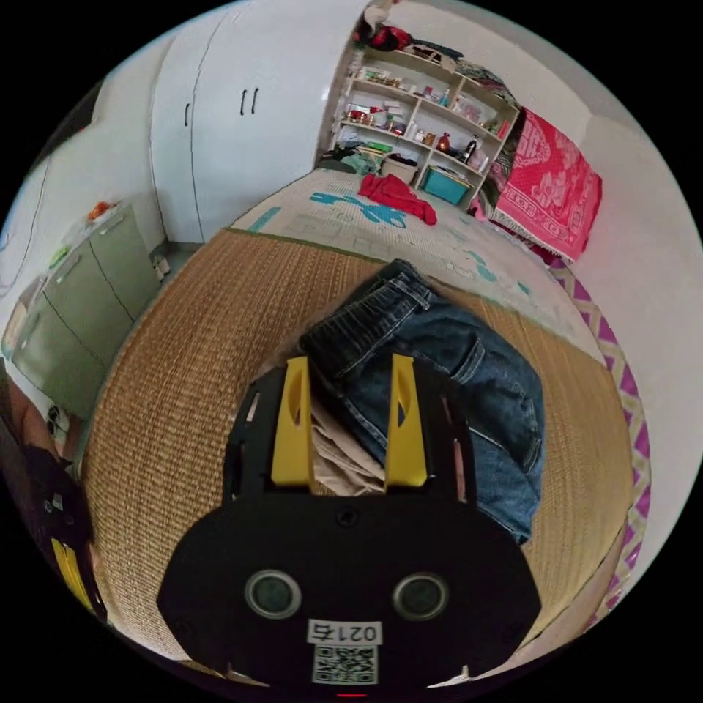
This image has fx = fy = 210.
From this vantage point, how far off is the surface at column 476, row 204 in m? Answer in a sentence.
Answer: The camera depth at the surface at column 476, row 204 is 1.64 meters.
